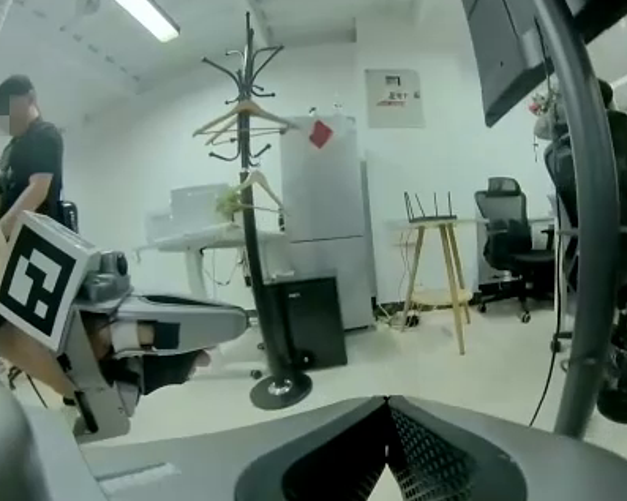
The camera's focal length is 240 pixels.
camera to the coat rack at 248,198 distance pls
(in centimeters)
95.9
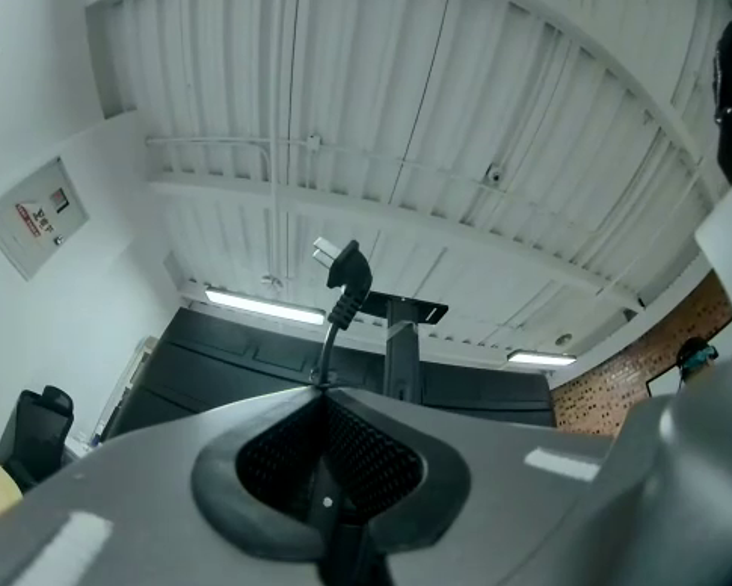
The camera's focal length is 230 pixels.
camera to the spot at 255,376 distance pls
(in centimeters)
48.7
